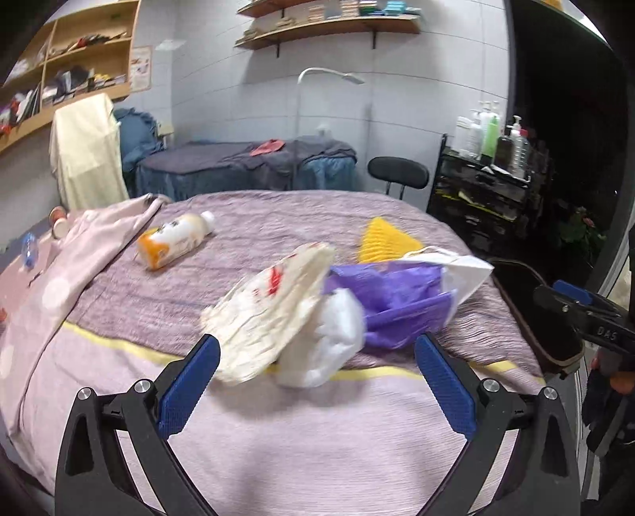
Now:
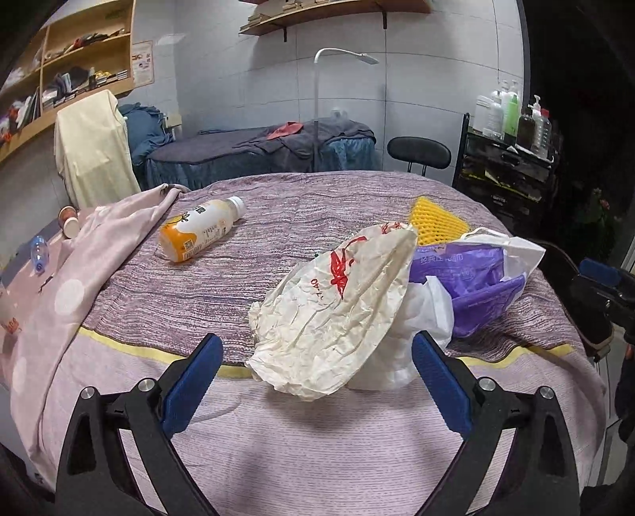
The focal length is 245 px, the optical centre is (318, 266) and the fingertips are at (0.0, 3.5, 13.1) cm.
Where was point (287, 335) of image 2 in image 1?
[224, 334]
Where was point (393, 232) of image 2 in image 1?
[311, 250]
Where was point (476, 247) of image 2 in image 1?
[416, 265]
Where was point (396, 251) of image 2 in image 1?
[310, 266]
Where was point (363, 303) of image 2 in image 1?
[282, 309]
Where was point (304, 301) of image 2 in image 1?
[245, 306]
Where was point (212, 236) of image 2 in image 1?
[184, 248]
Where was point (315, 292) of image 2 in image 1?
[255, 300]
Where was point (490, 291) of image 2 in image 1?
[415, 307]
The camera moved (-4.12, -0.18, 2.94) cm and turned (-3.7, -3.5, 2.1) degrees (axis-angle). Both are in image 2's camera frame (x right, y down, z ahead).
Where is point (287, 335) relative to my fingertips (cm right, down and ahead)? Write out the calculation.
Match in image 1: (224, 334)
Lens distortion: too large to triangulate
Estimated depth ≈ 15.5 cm
Right of the camera ≈ -2.1 cm
Down from the camera ≈ 4.6 cm
Offset = (right, down, depth) - fingertips = (-2.1, 4.6, 15.5) - (0.0, 3.5, 13.1) = (-2.1, 1.1, 2.4) cm
Between the fingers? no
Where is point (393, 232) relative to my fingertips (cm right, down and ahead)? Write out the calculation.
Match in image 1: (311, 250)
Lens distortion: small
Corrected for the turn = (311, 250) rotated by (3.7, 3.5, -2.1) degrees = (325, 234)
Disparity in x = 325 - 393 = -68 px
Pixels from centre = 325 - 318 = 7 px
Depth = (focal length × move right - pixels from centre × move ahead) / disparity = (245 × (-4.12) - 7 × 2.94) / (-68) = (-1009.4 - 20.58) / (-68) = -1029.98 / (-68) = 15.1 cm
Right of the camera ≈ 4.8 cm
Down from the camera ≈ -2.2 cm
Offset = (right, down, depth) - fingertips = (4.8, -2.2, 15.1) - (0.0, 3.5, 13.1) = (4.8, -5.7, 2.0) cm
Between the fingers? no
